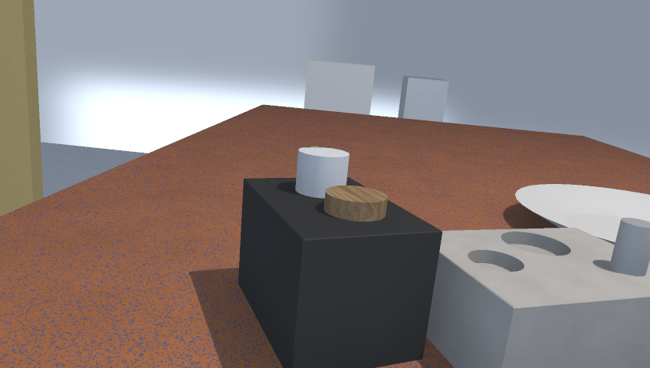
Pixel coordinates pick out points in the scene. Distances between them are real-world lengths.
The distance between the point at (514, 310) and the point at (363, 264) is 6.8 cm.
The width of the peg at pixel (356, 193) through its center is 3.3 cm.
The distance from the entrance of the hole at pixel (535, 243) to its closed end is 0.8 cm.
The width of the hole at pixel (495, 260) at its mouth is 2.9 cm.
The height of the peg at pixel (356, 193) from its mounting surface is 1.0 cm.
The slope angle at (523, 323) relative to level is 90 deg.
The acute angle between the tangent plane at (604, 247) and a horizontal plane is 0 deg.
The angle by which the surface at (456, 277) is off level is 90 deg.
